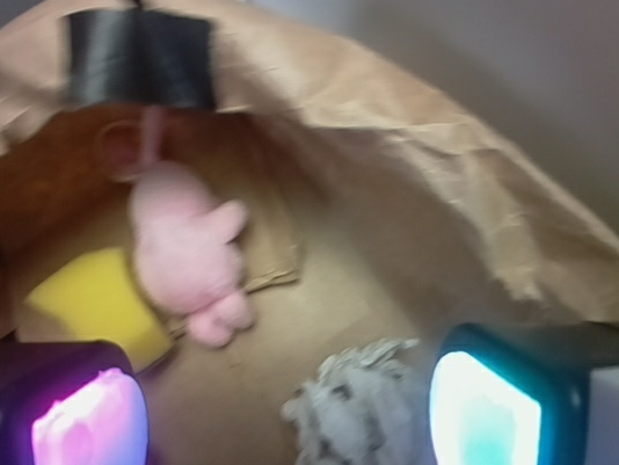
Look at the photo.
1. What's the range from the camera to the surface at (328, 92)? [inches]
3.4 in
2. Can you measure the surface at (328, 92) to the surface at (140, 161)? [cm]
10.3 cm
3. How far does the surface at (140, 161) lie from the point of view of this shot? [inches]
6.1 in
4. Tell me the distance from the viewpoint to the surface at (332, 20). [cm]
20.1 cm
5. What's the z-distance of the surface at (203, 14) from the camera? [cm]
8.4 cm
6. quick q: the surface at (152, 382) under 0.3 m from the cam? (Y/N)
Y
